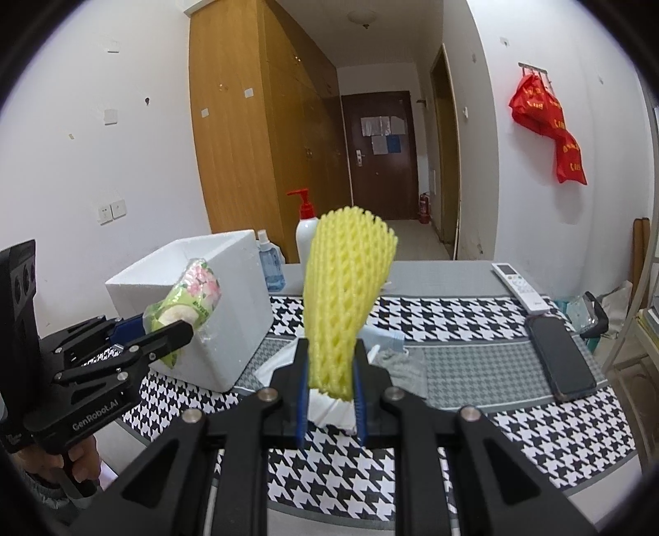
Q1. Say which is more distant from the camera: the spot at pixel <286, 77> or the spot at pixel <427, 177>.
A1. the spot at pixel <427, 177>

Q2. Which would the camera see as farther away: the spot at pixel <158, 337> or the spot at pixel <465, 301>?
A2. the spot at pixel <465, 301>

Q3. At what distance from the camera does the spot at pixel <375, 167> appear? (in centimeters) No need to be exact. Say it as you would aloud.
A3. three hundred fifty centimetres

Q4. Which is further into the scene, the spot at pixel <537, 203> or the spot at pixel <333, 153>?
A4. the spot at pixel <333, 153>

Q5. Can you measure the spot at pixel <286, 77> to the spot at pixel <333, 153>? (in centimeters) No need to be exact. Say it as you would aloud.
A5. one hundred thirty-nine centimetres

Q6. Calculate the distance from the spot at pixel <465, 301> to the spot at pixel <158, 337>. (in centimeters) No need to be exact. Say it as you would aloud.
A6. forty-four centimetres

Q7. How far apart are the spot at pixel <537, 203> and the spot at pixel <375, 167> in real space, point to point? (in centimeters) No need to be exact. Say it as you would aloud.
A7. two hundred eighty-seven centimetres

